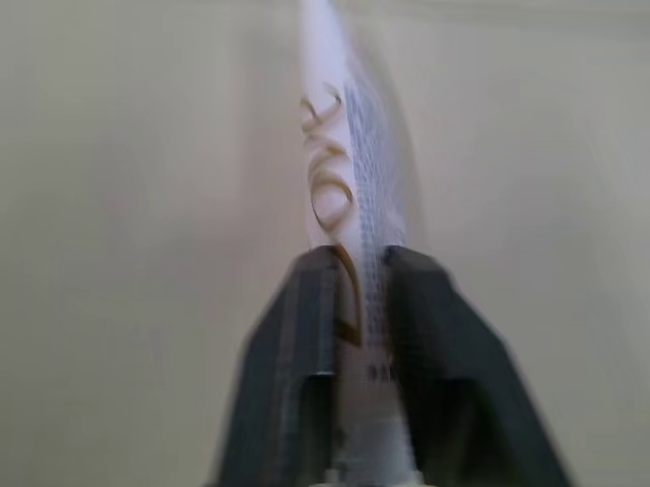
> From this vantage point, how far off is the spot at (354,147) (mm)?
99 mm from the camera.
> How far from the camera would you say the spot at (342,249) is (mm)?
Looks like 87 mm.
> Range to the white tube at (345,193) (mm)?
93 mm.
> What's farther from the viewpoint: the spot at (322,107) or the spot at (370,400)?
The spot at (322,107), it's more distant.
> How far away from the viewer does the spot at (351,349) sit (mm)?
Depth: 76 mm.
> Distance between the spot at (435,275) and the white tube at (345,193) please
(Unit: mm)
I get 30 mm.
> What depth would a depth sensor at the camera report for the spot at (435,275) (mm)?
75 mm from the camera.
